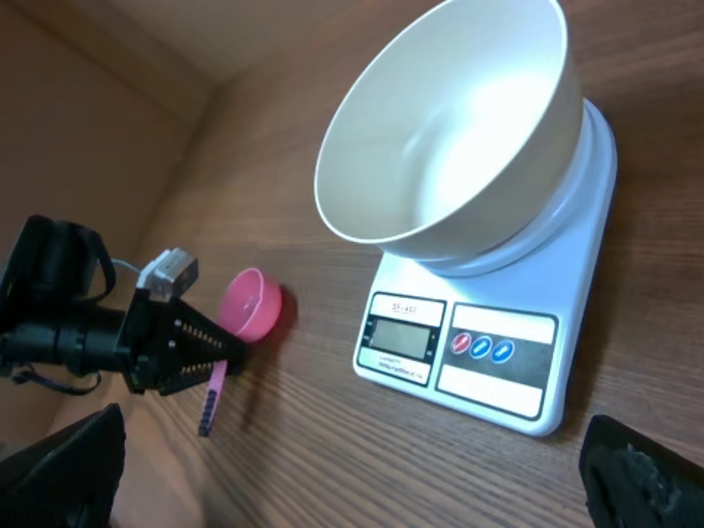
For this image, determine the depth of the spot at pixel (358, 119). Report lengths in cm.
33.4

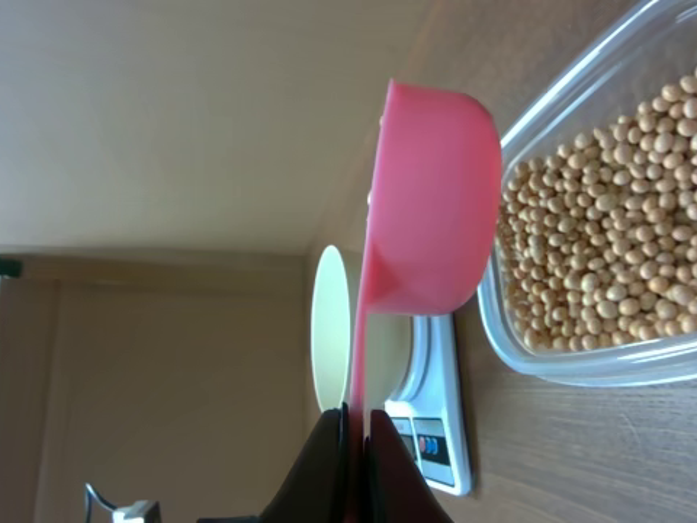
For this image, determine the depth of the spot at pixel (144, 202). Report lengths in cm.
93.7

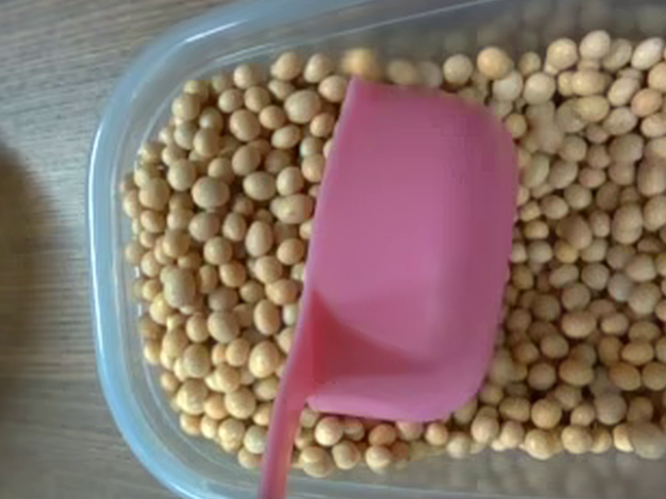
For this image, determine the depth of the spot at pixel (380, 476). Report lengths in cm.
15.7

